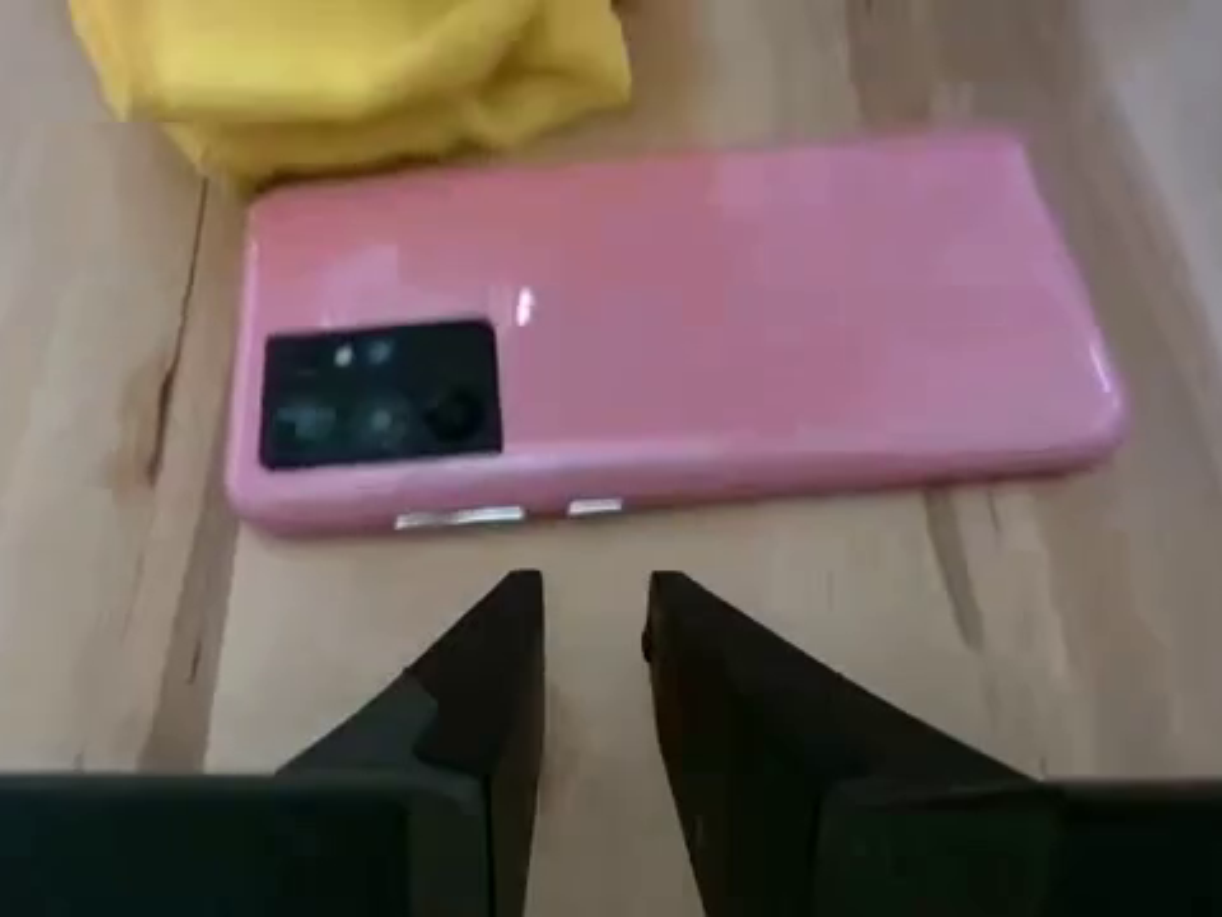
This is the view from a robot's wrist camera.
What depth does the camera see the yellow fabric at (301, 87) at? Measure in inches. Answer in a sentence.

The yellow fabric at (301, 87) lies at roughly 5.9 inches from the camera.

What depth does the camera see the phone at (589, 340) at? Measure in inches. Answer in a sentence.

The phone at (589, 340) lies at roughly 6.1 inches from the camera.

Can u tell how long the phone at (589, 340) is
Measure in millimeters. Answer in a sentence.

In the real world, the longest dimension of the phone at (589, 340) is about 153 millimeters.

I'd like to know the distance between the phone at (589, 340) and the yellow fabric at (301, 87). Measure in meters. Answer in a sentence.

The direct distance between the phone at (589, 340) and the yellow fabric at (301, 87) works out to 0.069 meters.

